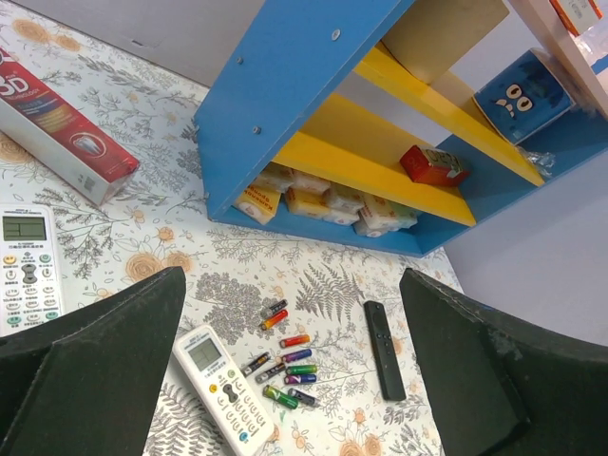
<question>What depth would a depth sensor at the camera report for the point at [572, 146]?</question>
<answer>607 mm</answer>
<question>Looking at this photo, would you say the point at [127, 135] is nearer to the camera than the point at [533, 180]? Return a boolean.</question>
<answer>True</answer>
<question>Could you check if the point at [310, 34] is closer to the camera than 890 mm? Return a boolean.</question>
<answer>True</answer>
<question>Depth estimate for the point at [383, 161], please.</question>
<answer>587 mm</answer>
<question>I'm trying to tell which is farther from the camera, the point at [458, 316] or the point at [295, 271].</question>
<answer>The point at [295, 271]</answer>
